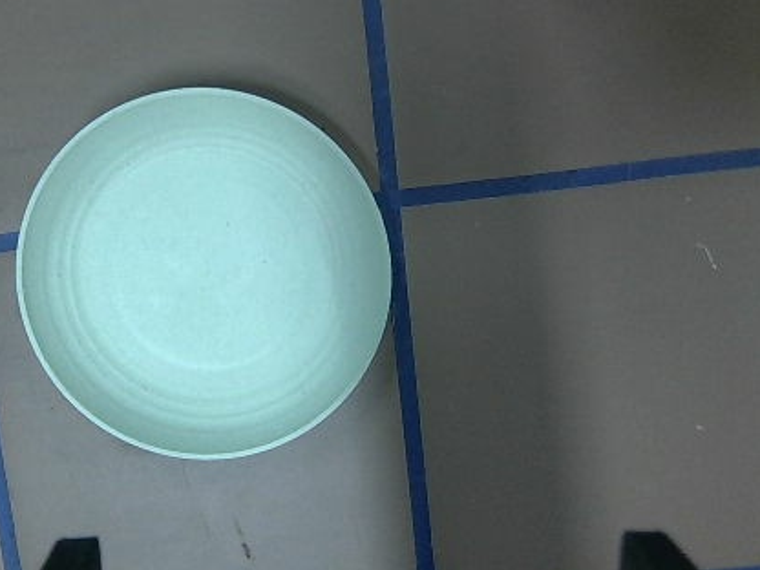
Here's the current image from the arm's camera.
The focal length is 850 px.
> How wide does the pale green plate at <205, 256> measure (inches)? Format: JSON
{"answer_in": 7.9}
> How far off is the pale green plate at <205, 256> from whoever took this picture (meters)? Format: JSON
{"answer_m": 0.475}
